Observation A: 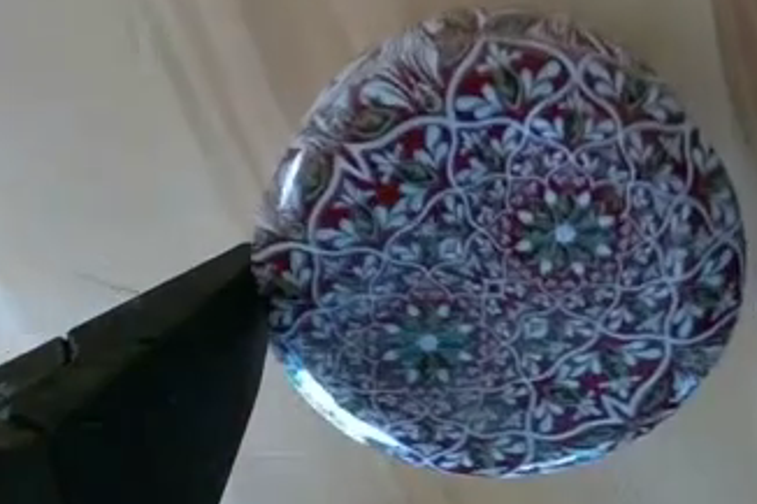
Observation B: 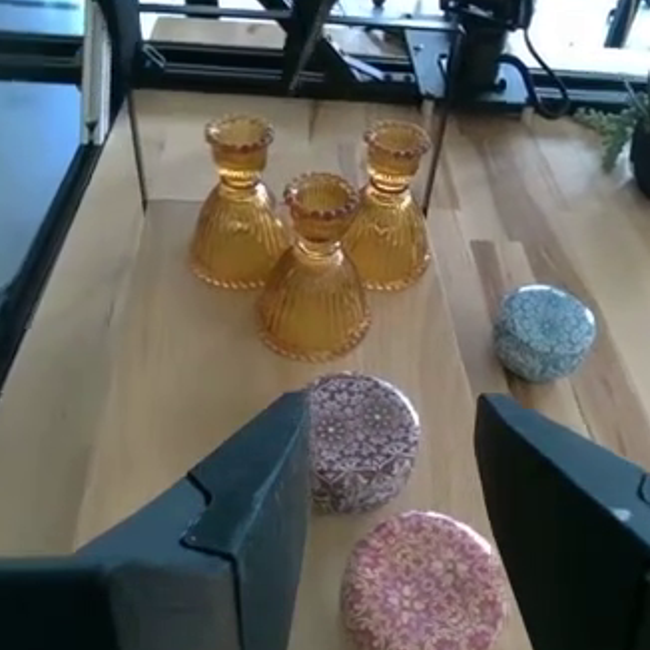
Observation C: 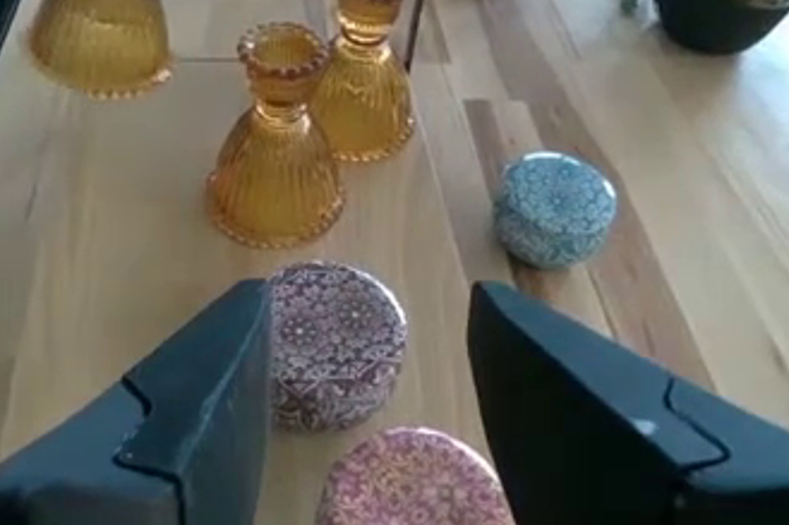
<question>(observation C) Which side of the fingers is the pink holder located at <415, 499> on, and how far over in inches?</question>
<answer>1 inch to the right or so.</answer>
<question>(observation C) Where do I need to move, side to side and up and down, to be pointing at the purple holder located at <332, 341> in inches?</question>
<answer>I'd say 0 inches to the left and 4 inches down.</answer>
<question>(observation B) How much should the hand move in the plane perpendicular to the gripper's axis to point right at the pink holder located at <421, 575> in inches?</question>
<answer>Slide 1 inch to the right and 5 inches down.</answer>
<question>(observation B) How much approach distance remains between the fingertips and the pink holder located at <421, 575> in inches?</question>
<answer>4 inches ahead.</answer>
